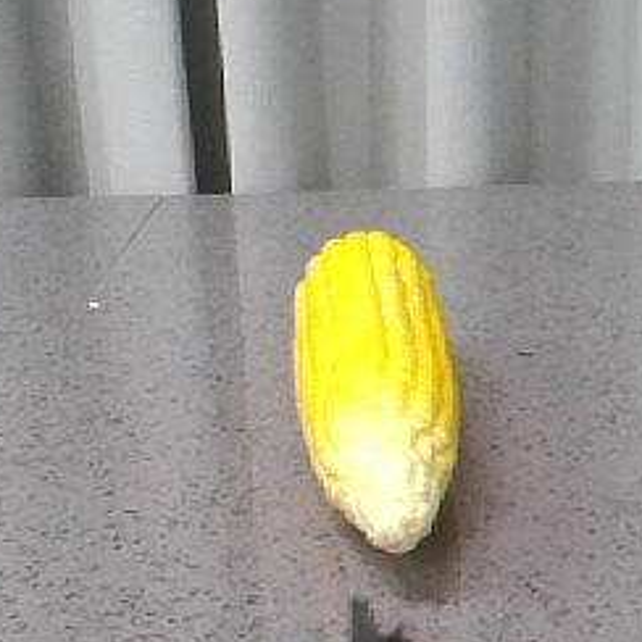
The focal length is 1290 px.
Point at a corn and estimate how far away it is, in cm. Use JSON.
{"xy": [372, 348], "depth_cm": 36.5}
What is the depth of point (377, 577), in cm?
33.2
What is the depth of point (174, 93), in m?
0.734
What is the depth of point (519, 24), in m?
0.699
